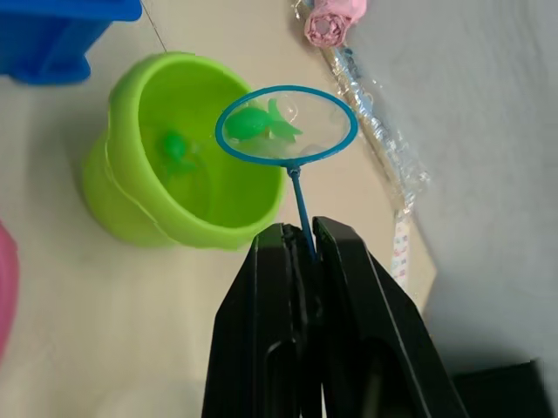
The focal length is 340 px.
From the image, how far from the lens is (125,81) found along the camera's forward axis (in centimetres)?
17.8

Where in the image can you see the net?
(287, 126)

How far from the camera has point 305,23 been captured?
1.676 ft

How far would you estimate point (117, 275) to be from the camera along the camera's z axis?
0.790 ft

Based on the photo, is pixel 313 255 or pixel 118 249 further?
pixel 118 249

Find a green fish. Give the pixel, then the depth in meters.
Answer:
[248, 124], 0.192 meters

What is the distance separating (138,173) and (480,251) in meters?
0.714

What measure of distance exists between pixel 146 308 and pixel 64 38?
18.3cm

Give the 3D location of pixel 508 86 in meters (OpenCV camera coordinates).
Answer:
(0.353, -0.183, 0.524)

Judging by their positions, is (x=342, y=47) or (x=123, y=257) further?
(x=342, y=47)

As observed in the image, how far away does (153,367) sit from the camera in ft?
0.806

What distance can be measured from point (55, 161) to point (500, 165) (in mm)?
648

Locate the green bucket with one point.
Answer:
(175, 170)

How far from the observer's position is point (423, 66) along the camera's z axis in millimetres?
568

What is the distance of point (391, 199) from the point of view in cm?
60.6

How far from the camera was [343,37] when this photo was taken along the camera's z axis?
0.508m

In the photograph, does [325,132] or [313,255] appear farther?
[325,132]

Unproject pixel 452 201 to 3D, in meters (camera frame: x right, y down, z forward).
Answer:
(0.338, -0.007, 0.668)

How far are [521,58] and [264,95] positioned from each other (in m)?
0.490

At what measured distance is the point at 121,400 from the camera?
8.86 inches
